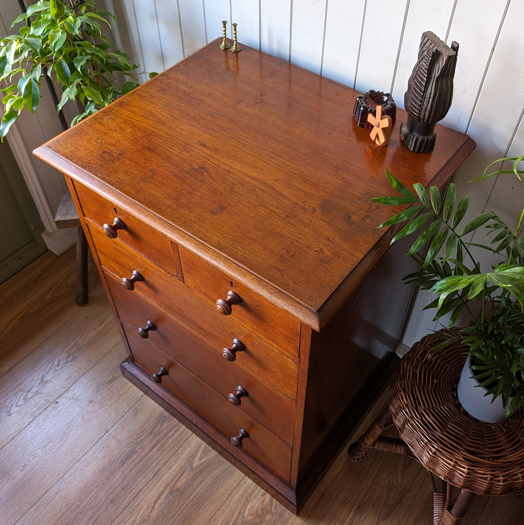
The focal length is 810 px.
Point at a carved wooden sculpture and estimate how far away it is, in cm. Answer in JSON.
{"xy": [428, 91], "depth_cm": 143.1}
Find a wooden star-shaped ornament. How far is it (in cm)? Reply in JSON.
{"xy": [380, 127], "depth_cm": 151.3}
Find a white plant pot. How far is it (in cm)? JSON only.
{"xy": [478, 398], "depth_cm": 157.0}
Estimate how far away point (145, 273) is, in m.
1.633
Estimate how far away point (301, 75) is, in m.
1.717
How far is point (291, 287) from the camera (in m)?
1.313
